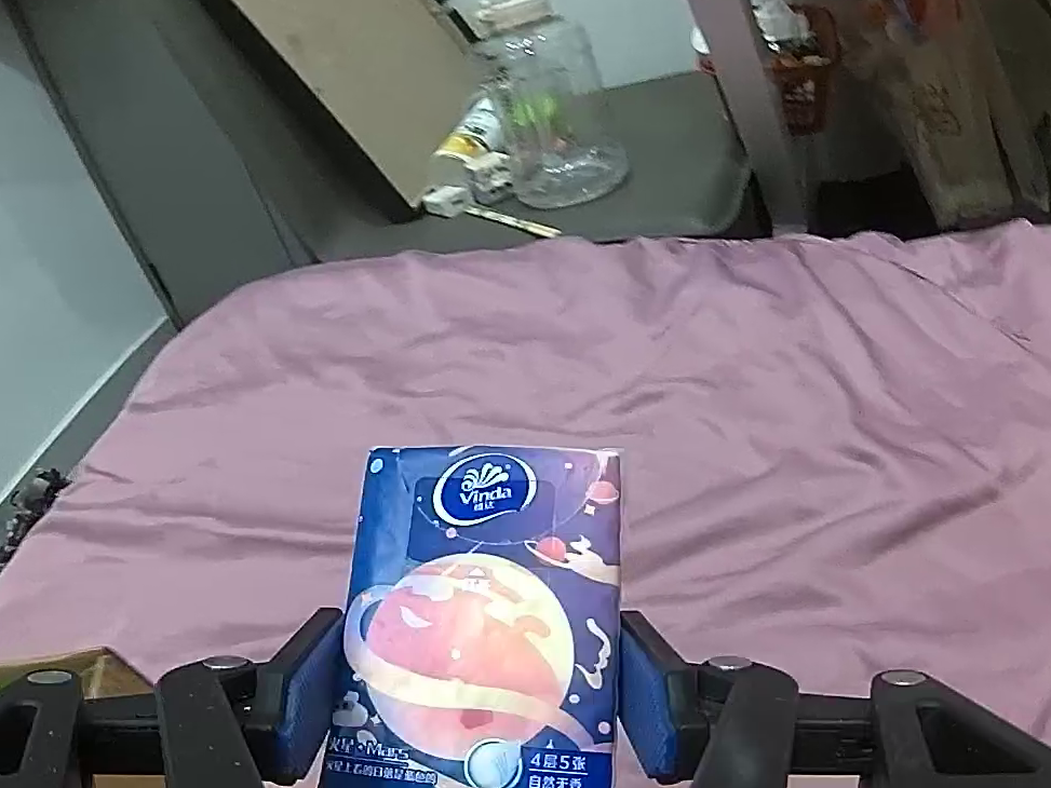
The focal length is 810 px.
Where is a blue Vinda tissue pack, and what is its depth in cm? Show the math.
Location: (484, 629)
Edges: (345, 622), (620, 644)
Apparent size = sqrt((620 - 345)^2 + (644 - 622)^2) = 276 px
Physical size: about 4.3 cm
Distance = focal length * physical size / apparent size = 810 * 4.3 / 276 = 12.6 cm
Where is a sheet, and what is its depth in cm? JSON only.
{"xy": [780, 421], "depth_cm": 41.1}
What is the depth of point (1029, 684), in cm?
26.2
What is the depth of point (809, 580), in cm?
33.7
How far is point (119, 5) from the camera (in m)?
1.196
